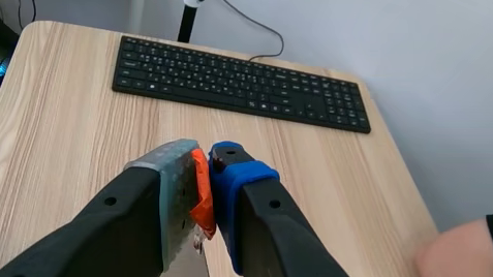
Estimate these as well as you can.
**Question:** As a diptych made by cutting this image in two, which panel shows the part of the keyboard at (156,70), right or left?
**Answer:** Left

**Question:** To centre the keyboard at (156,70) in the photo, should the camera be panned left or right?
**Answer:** Left

